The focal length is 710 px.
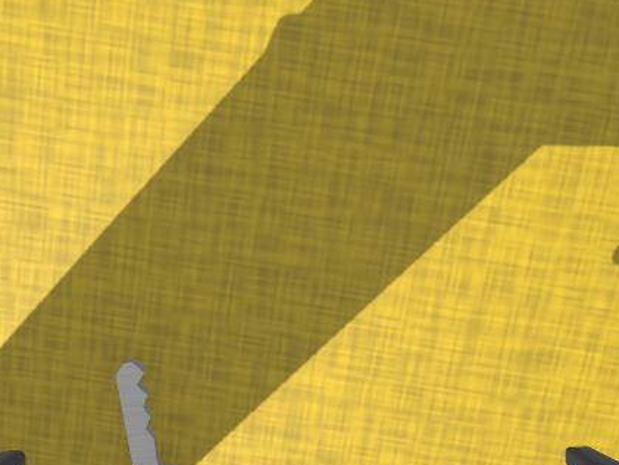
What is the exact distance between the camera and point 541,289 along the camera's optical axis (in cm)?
17.0

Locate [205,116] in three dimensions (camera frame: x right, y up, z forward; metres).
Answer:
(-0.024, 0.027, 0.161)

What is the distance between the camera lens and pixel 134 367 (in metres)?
0.173

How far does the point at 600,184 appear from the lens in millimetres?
163

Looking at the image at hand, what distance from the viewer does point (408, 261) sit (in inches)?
6.63

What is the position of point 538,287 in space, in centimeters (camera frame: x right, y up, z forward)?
(5.4, -1.3, 17.0)

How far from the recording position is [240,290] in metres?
0.171

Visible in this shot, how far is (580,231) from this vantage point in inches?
6.54

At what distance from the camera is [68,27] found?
0.157m

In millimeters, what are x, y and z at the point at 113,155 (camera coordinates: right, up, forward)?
(-46, 18, 163)

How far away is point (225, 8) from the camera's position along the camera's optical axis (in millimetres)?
155

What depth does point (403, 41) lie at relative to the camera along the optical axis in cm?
15.6
